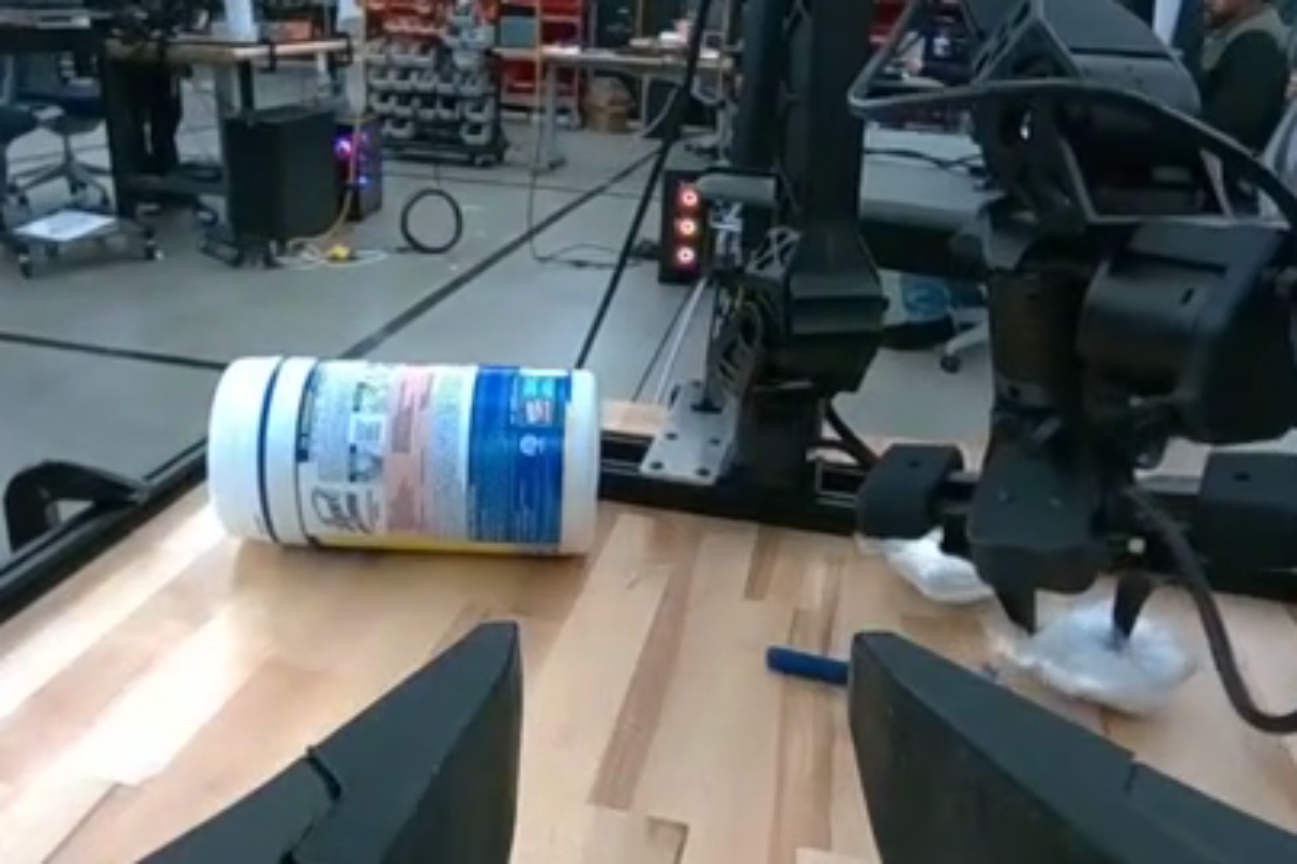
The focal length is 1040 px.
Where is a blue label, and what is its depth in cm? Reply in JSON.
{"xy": [515, 399], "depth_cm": 56.6}
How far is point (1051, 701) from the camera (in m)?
0.502
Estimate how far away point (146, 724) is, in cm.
46.0
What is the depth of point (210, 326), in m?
3.505
